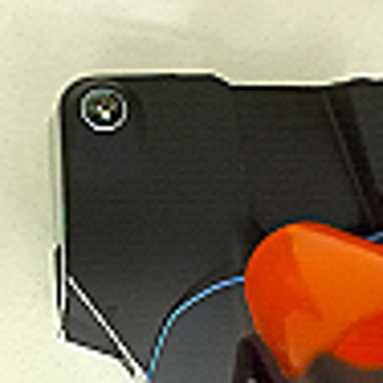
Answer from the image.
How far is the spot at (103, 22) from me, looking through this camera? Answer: approx. 31.2 inches
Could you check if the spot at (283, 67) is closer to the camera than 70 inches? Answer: yep
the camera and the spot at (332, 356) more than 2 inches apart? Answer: yep
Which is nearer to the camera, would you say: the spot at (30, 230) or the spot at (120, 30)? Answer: the spot at (30, 230)
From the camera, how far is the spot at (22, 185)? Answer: approx. 27.4 inches
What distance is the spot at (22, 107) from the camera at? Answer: approx. 28.4 inches
